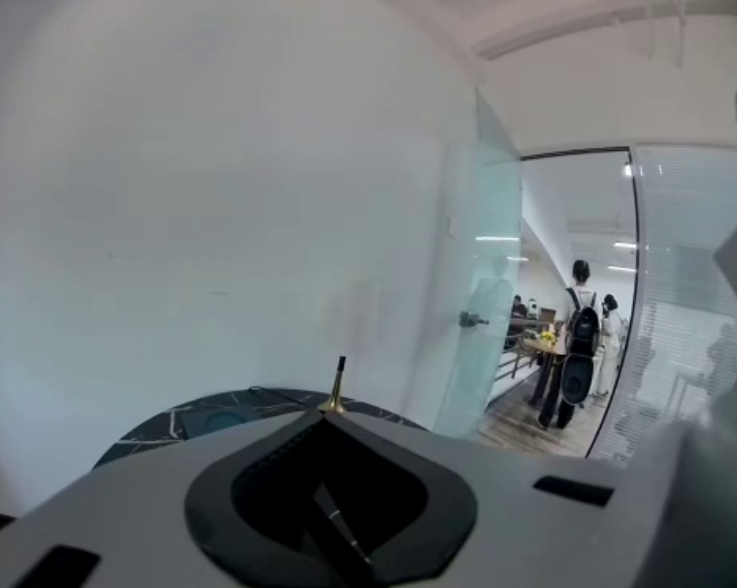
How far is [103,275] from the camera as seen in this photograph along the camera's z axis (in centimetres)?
34.7

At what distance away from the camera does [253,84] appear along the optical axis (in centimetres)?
50.2

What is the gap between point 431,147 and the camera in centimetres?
103.9

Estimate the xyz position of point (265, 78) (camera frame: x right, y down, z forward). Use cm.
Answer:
(-27.4, -65.8, 52.2)

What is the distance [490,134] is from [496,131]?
134 mm

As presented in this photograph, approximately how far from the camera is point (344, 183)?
0.759 metres

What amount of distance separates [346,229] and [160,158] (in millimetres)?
588

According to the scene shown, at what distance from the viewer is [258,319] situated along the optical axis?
2.064 feet

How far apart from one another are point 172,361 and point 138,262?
27.6 centimetres

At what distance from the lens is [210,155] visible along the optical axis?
0.475 metres

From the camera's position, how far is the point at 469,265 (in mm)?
1228

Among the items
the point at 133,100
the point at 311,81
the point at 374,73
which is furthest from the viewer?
the point at 374,73

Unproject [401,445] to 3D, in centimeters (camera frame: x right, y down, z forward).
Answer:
(1.3, 5.2, 7.6)

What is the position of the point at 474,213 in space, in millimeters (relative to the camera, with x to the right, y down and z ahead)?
(585, -431, 1255)

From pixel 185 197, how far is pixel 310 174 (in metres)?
0.372

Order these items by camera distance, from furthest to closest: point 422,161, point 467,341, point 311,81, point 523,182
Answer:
point 523,182
point 467,341
point 422,161
point 311,81

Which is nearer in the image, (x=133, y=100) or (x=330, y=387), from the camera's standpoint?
(x=133, y=100)

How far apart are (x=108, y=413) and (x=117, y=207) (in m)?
0.555

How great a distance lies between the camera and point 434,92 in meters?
1.024

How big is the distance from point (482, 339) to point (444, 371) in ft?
1.194

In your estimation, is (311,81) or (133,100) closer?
(133,100)

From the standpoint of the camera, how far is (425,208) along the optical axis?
3.441 feet

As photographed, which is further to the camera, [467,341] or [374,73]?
[467,341]
